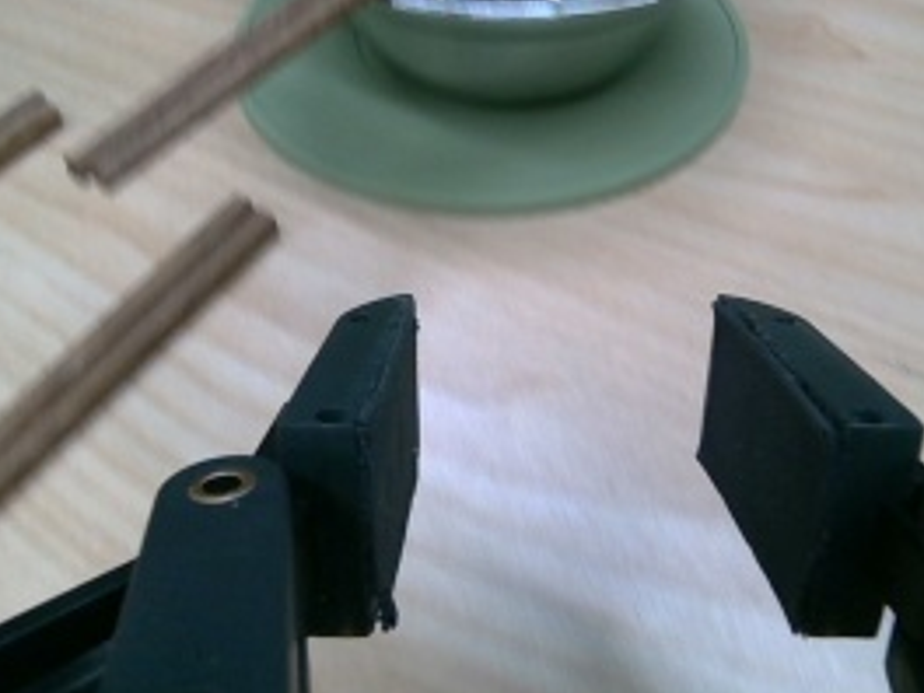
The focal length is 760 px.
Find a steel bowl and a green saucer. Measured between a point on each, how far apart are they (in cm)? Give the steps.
Steel bowl: at (526, 12), depth ≈ 16.5 cm
Green saucer: at (418, 148), depth ≈ 20.7 cm
Gap across the image ≈ 3.4 cm
Depth gap = 20.7 − 16.5 = 4.2 cm
Total distance = √(gap across the image² + depth gap²) = √(3.4² + 4.2²) = 5.4 cm
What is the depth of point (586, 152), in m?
0.206
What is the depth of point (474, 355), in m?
0.171
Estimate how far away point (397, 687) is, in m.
0.130
